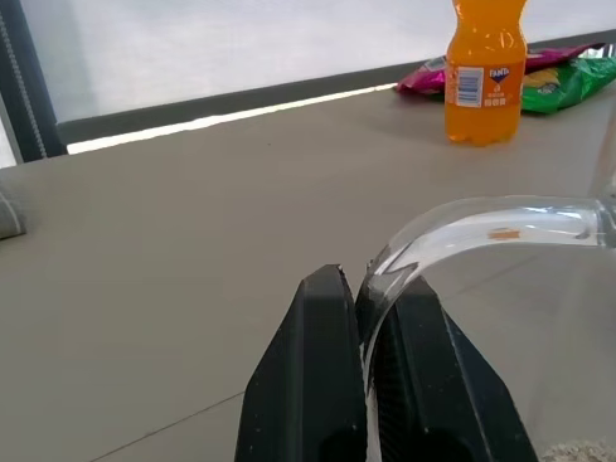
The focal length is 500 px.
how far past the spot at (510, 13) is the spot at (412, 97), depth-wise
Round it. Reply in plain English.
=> 21 centimetres.
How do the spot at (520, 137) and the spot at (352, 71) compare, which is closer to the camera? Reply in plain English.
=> Looks like the spot at (520, 137).
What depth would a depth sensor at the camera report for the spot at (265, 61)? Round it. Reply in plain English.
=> Around 75 centimetres.
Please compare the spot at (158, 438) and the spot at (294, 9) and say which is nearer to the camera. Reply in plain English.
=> It's the spot at (158, 438).
